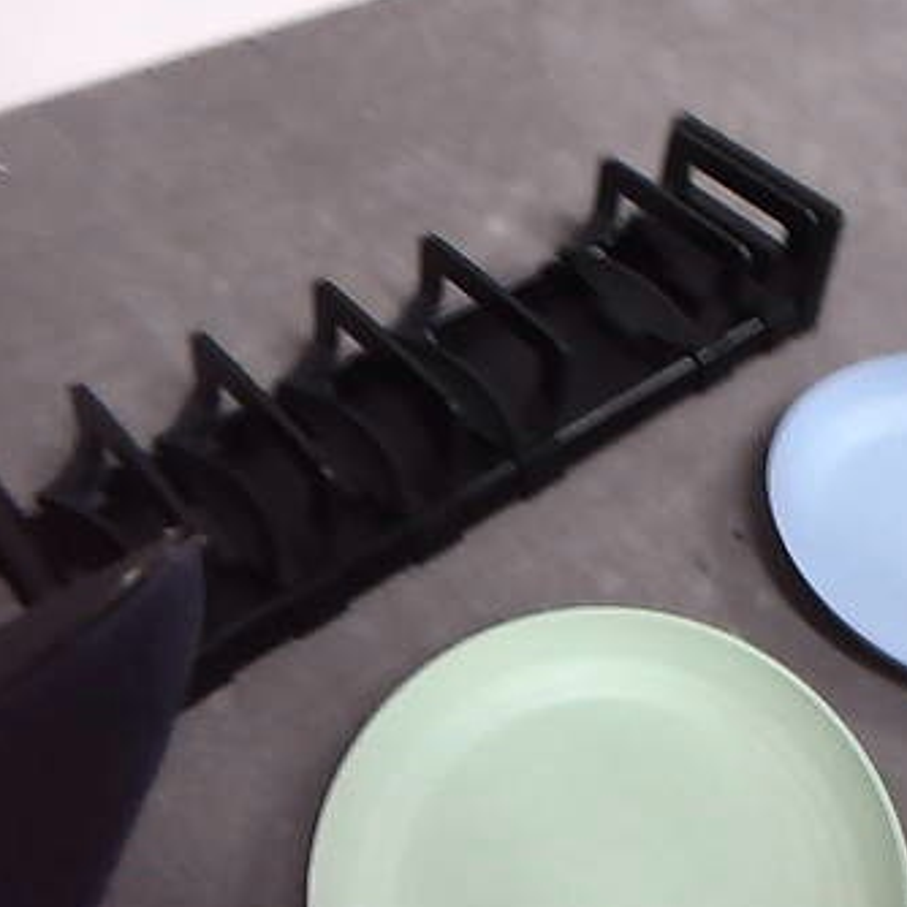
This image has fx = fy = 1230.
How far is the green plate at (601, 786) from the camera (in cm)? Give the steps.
True size ≈ 19.5 cm
Edges: (332, 788), (883, 788)
Size in pixels = 883 − 332 = 551 px
Depth = focal length × true size ÷ size in pixels = 1230 × 19.5 ÷ 551 = 43.5 cm
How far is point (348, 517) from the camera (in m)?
0.525
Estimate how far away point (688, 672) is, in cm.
48.4
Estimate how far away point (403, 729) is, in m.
0.452
